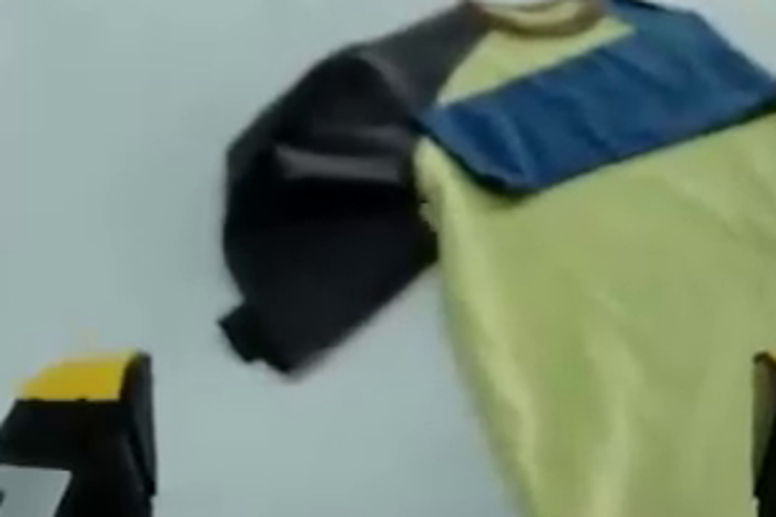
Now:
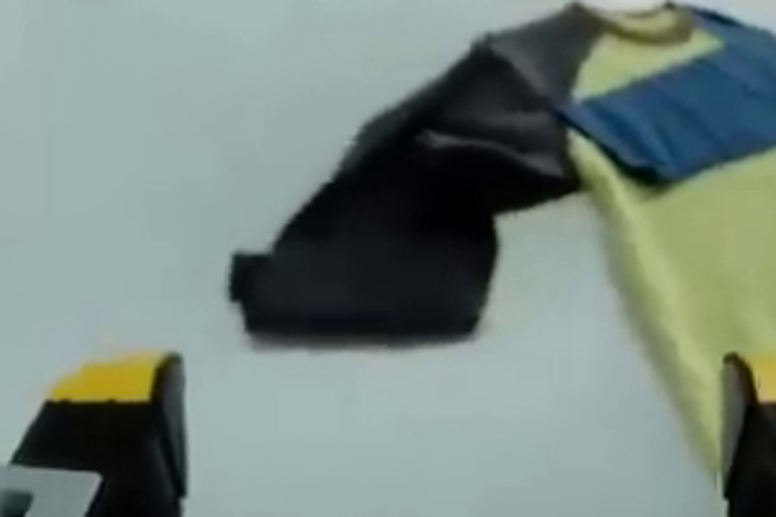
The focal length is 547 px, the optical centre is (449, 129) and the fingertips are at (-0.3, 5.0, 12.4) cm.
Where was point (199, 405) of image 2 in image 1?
[168, 407]
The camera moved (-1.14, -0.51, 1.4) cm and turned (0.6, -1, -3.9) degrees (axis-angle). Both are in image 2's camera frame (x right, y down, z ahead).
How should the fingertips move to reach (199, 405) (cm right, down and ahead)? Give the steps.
Same point in image 1: (168, 407)
Lens distortion: too large to triangulate
Depth ≈ 18.4 cm
Right of the camera ≈ -10.2 cm
Down from the camera ≈ 11.2 cm
From the fingertips = (right, down, depth) - fingertips = (-10.2, 11.2, 18.4) - (-0.3, 5.0, 12.4) = (-9.9, 6.2, 6.0) cm
Is that point where the fingertips would close? no
